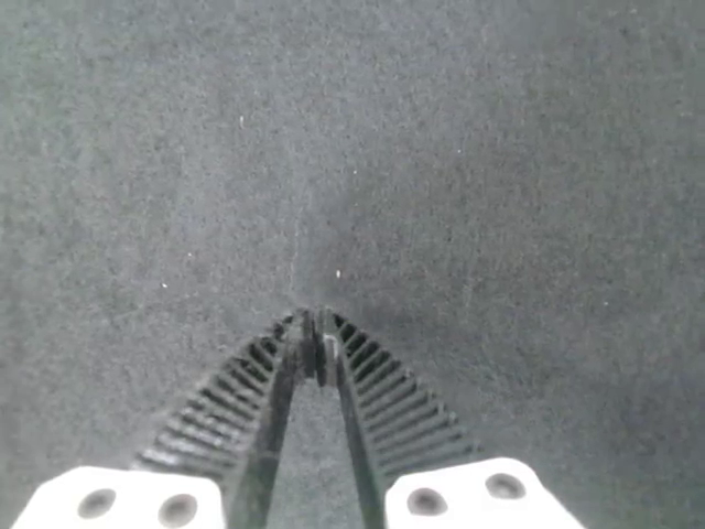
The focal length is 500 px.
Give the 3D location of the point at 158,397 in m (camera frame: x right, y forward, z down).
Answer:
(-0.052, 0.140, 0.039)

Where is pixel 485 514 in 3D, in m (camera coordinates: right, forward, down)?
(0.019, 0.071, 0.036)

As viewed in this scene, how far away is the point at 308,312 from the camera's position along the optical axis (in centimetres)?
13.1

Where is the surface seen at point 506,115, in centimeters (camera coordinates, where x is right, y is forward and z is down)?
(4.0, 12.7, -3.6)

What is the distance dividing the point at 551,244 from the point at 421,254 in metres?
0.033

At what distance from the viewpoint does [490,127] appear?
0.127 meters

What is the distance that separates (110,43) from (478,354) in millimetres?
127

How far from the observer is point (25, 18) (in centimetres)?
13.4

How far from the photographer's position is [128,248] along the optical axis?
137 millimetres

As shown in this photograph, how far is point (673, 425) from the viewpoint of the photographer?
129mm

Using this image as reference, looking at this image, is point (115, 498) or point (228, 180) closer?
point (115, 498)

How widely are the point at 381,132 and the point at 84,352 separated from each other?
10.2cm

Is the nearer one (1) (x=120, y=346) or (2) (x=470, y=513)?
(2) (x=470, y=513)

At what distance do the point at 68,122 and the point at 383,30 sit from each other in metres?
0.088

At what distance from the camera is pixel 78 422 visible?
14.2cm

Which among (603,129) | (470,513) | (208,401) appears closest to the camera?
(470,513)

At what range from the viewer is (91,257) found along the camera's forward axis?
0.138 metres

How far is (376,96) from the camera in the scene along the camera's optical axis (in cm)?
12.9

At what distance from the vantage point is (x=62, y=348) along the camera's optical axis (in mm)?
141

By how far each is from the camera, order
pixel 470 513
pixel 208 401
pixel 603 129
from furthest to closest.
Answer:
pixel 603 129 > pixel 208 401 > pixel 470 513

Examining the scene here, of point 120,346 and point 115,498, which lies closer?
point 115,498
